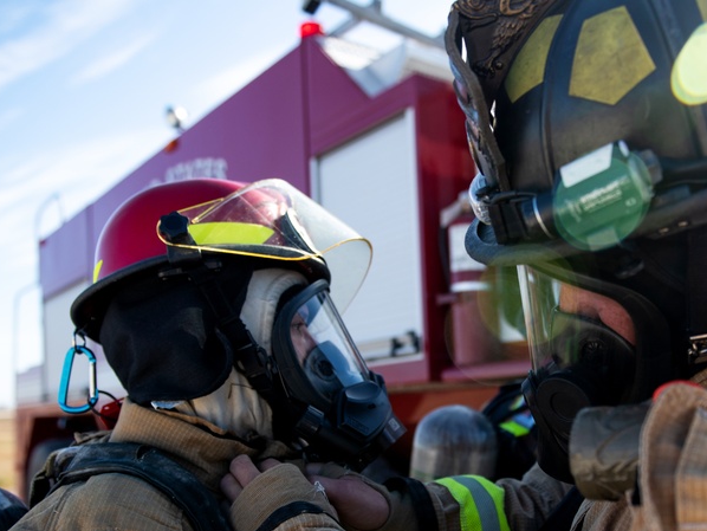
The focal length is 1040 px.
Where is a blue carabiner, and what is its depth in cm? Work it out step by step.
Location: (69, 369)
Edges: (75, 413), (80, 332)
Span in pixels = √((80 - 75)² + (413 - 332)²) = 81 px
True span ≈ 9.7 cm
Depth = focal length · true span / span in pixels = 1040 · 9.7 / 81 = 124.5 cm
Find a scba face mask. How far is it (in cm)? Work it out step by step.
Location: (572, 360)
Edges: (565, 480), (577, 286)
Span in pixels = √((577 - 565)² + (480 - 286)²) = 194 px
True span ≈ 17.4 cm
Depth = focal length · true span / span in pixels = 1040 · 17.4 / 194 = 93.3 cm
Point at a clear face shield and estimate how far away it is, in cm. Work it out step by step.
Location: (277, 233)
Edges: (161, 221), (371, 257)
Span in pixels = √((371 - 161)² + (257 - 221)²) = 213 px
True span ≈ 24.5 cm
Depth = focal length · true span / span in pixels = 1040 · 24.5 / 213 = 119.6 cm
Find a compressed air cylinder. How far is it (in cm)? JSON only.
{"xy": [452, 458], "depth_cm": 175.9}
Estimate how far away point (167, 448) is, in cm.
111.3
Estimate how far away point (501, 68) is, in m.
0.944
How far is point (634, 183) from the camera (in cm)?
81.5
